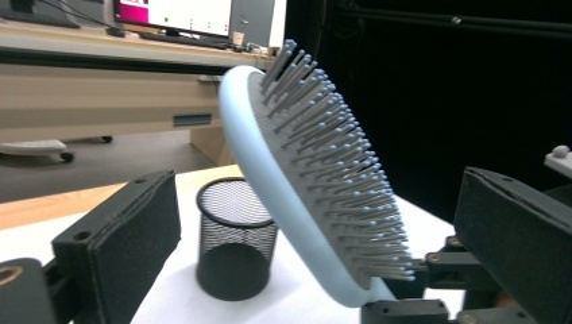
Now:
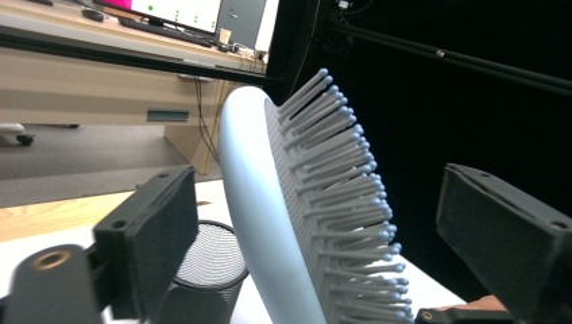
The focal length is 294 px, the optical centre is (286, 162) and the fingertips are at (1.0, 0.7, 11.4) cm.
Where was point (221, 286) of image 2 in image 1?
[259, 224]
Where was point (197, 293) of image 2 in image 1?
[238, 231]
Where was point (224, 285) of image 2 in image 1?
[261, 223]
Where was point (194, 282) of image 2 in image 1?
[235, 221]
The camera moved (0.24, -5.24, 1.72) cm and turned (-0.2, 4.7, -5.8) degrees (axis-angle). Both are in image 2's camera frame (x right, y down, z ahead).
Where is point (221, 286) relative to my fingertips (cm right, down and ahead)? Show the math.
In image 1: (259, 224)
Lens distortion: small
Without the rotation = (259, 224) rotated by (0.2, -4.7, 5.8) degrees = (228, 219)
Disparity in y = 219 - 286 = -67 px
Pixels from centre = 219 - 162 = 57 px
Depth = (focal length · move down - pixels from centre · move ahead) / disparity = (294 · (-5.24) - 57 · 1.72) / (-67) = (-1540.56 - 98.04) / (-67) = -1638.6 / (-67) = 24.5 cm
Right of the camera ≈ -5.4 cm
Down from the camera ≈ 10.5 cm
From the fingertips = (right, down, depth) - fingertips = (-5.4, 10.5, 24.5) - (1.0, 0.7, 11.4) = (-6.4, 9.8, 13.1) cm
If I closed now, would that point be between the fingertips? no
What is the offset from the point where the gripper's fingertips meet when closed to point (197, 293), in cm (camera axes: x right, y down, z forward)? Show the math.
In image 1: (238, 231)
Lens distortion: small
Without the rotation = (238, 231) rotated by (0.2, -4.7, 5.8) degrees = (206, 225)
Disparity in y = 225 - 293 = -68 px
Pixels from centre = 225 - 162 = 63 px
Depth = (focal length · move down - pixels from centre · move ahead) / disparity = (294 · (-5.24) - 63 · 1.72) / (-68) = (-1540.56 - 108.36) / (-68) = -1648.92 / (-68) = 24.2 cm
Right of the camera ≈ -7.4 cm
Down from the camera ≈ 11.0 cm
From the fingertips = (right, down, depth) - fingertips = (-7.4, 11.0, 24.2) - (1.0, 0.7, 11.4) = (-8.4, 10.3, 12.8) cm
If I closed now, would that point be between the fingertips? no
